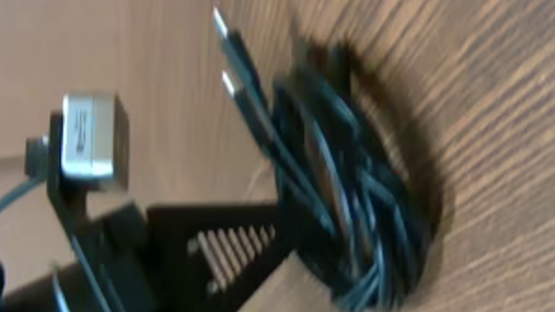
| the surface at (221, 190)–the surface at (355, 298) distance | 10.1 inches |
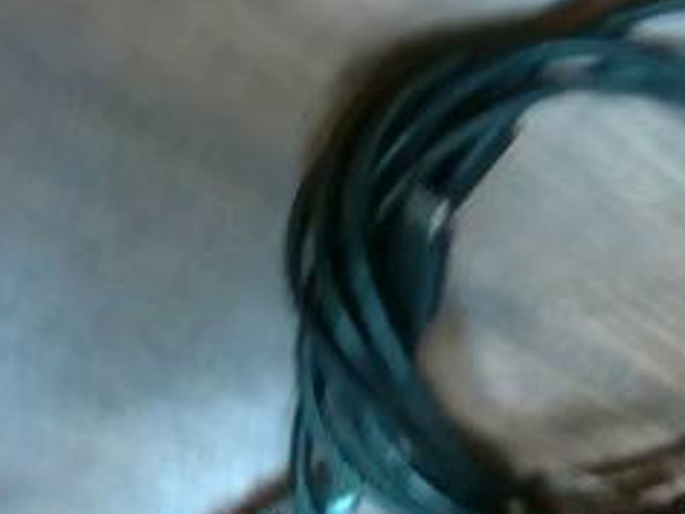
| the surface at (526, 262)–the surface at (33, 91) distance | 3.9 inches |
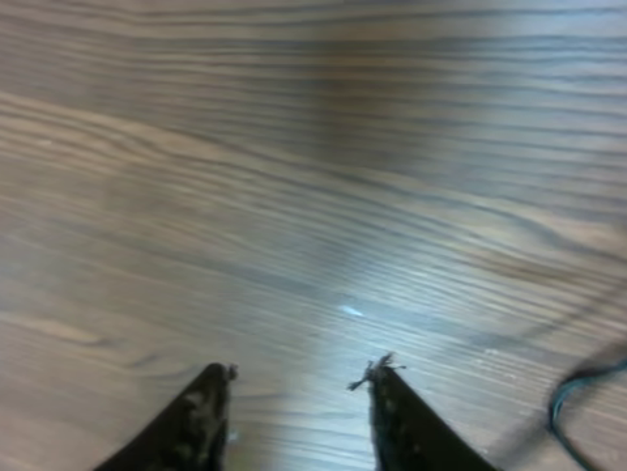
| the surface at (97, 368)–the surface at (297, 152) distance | 9.3 inches |
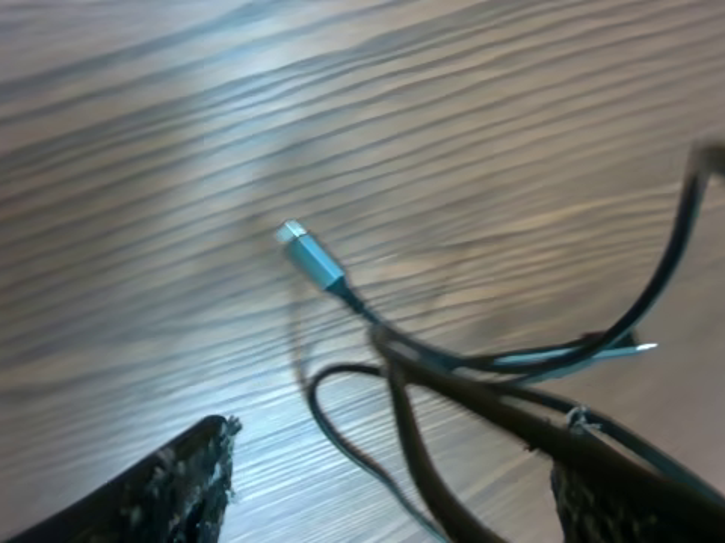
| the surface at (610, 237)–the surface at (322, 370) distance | 7.7 inches |
